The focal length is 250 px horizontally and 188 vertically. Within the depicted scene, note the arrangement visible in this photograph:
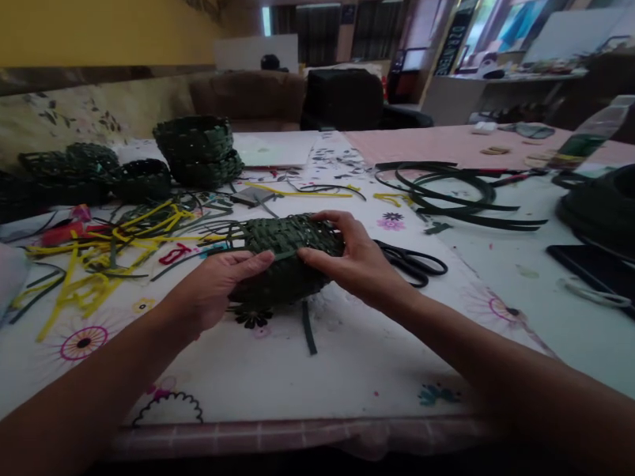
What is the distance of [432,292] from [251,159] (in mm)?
672

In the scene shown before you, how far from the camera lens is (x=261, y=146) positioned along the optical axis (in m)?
0.86

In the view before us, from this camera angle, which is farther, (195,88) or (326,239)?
(195,88)

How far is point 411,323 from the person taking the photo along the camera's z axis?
0.24 meters

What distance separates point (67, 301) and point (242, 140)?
866 mm

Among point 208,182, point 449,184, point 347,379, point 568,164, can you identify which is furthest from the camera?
point 568,164

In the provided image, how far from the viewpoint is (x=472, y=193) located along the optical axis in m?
0.65

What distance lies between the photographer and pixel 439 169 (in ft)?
2.51

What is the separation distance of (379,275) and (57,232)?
640mm

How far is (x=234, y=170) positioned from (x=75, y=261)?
1.441 feet

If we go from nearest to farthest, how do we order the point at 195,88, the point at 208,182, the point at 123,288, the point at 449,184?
the point at 123,288, the point at 208,182, the point at 449,184, the point at 195,88

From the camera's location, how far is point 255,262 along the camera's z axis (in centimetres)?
24.0

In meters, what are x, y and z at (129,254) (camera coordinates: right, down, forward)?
(-0.341, 0.040, 0.402)

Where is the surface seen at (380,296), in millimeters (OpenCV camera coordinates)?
(54, 69, 238)

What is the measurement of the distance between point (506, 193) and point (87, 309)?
89.6 cm

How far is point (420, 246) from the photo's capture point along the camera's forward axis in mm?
465

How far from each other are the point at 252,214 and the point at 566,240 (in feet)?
1.94

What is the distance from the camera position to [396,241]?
0.47m

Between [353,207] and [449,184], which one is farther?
[449,184]

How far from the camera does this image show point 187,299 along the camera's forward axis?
0.691ft

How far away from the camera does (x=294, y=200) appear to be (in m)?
0.58

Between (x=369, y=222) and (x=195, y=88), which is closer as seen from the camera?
(x=369, y=222)

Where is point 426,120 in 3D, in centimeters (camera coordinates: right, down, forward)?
(64.8, -94.8, 156.1)
